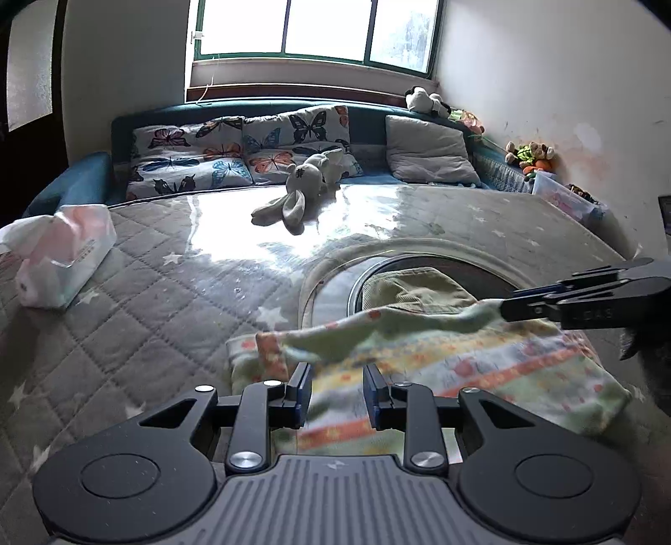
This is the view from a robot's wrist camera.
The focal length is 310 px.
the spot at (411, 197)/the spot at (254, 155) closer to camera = the spot at (411, 197)
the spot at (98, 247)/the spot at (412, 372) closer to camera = the spot at (412, 372)
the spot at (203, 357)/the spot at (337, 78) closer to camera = the spot at (203, 357)
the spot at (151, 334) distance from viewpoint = 217 mm
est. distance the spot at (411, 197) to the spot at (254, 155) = 1204 mm
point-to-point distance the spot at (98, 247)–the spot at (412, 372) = 338 mm
